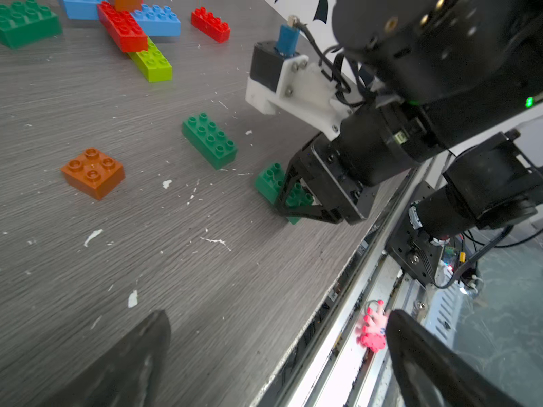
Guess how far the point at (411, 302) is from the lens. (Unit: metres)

About 0.283 m.

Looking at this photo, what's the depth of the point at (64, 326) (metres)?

I'd estimate 0.160 m.

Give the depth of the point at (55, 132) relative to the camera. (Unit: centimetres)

Maybe 22.2 cm.

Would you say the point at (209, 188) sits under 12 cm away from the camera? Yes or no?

no

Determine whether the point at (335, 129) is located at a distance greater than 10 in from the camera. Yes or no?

no

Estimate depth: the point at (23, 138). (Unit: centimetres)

20.8 cm from the camera.

